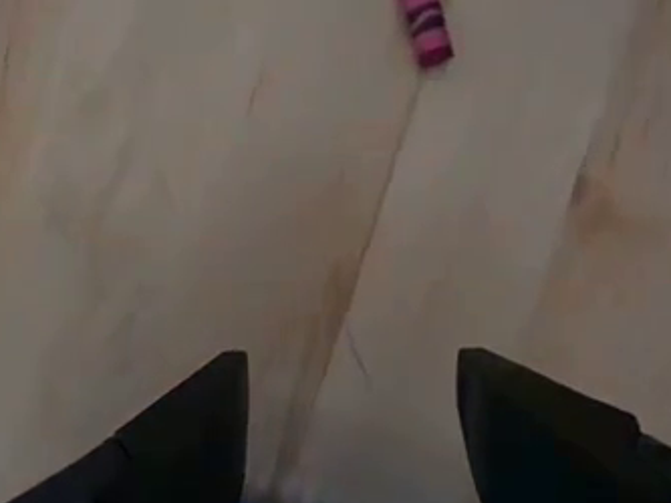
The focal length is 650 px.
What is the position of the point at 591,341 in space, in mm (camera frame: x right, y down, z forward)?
(68, 24, 176)

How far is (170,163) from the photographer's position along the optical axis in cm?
16.9

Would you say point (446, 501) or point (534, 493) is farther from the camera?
point (446, 501)

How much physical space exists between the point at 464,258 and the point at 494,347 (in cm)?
2.5

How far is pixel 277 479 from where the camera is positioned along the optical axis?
17.7 centimetres

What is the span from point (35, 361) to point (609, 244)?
0.156m

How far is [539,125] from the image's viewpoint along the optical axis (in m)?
0.171

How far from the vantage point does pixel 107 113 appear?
0.549 feet

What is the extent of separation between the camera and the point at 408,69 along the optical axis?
0.554 ft

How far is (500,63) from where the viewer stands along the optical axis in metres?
0.170

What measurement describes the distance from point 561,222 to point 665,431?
64mm

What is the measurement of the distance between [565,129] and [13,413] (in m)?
0.166

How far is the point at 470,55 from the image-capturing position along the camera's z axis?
16.9 cm

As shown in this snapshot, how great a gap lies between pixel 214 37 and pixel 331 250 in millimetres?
63

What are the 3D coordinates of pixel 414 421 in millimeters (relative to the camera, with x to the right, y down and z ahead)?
(21, 46, 177)

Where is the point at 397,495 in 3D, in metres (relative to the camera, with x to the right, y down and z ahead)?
(0.017, 0.067, 0.178)

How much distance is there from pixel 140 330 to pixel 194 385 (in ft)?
0.309

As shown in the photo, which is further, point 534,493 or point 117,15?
point 117,15

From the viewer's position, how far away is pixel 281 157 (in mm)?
170

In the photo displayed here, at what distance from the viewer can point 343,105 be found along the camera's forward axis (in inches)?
6.66

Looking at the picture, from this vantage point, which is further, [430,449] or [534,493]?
[430,449]
